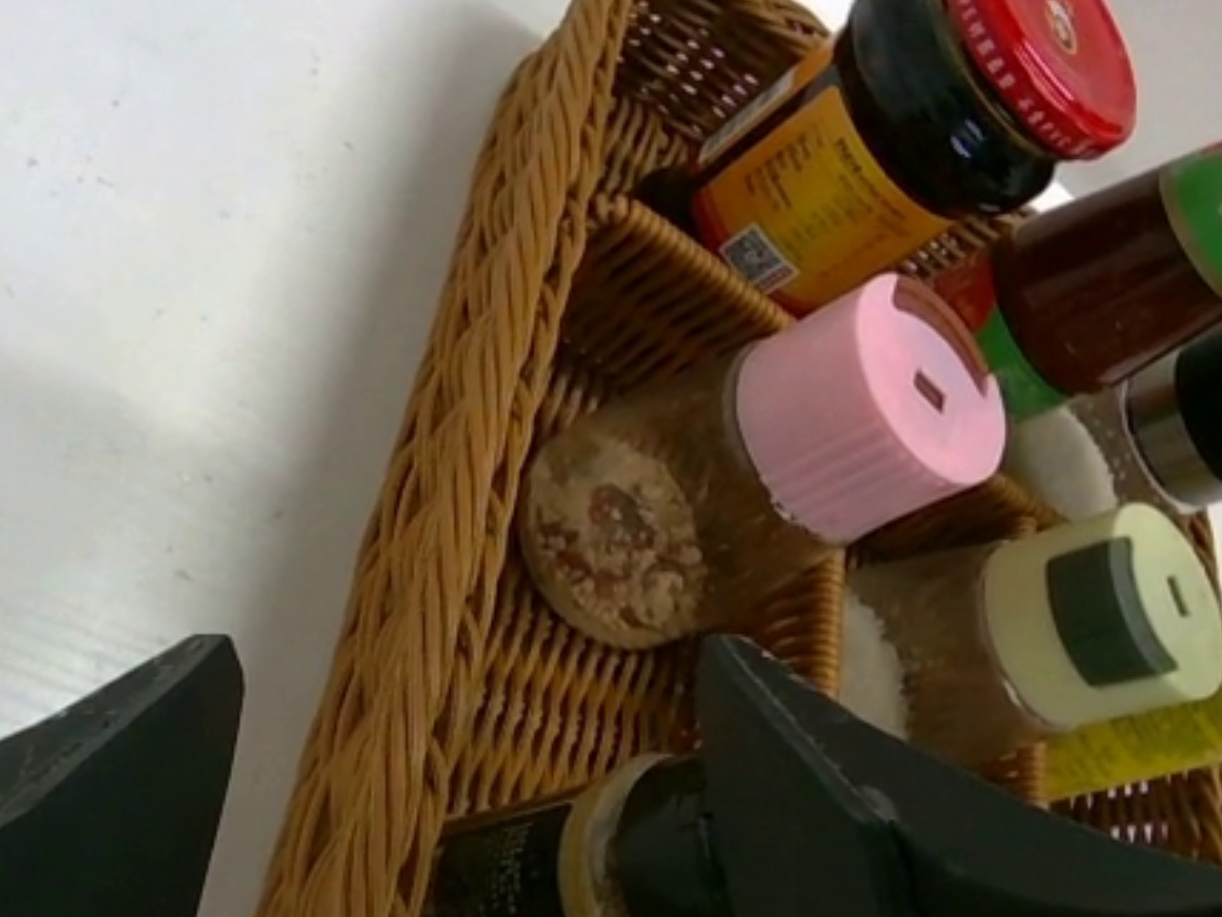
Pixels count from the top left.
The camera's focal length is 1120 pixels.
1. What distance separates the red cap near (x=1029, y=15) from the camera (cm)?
Approximately 24.1 centimetres.
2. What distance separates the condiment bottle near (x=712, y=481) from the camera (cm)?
Approximately 24.2 centimetres.
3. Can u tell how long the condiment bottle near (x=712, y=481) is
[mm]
Approximately 114 millimetres.
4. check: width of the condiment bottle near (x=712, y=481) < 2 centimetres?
No.
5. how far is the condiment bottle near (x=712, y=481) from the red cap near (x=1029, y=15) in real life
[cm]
Approximately 12.3 centimetres.
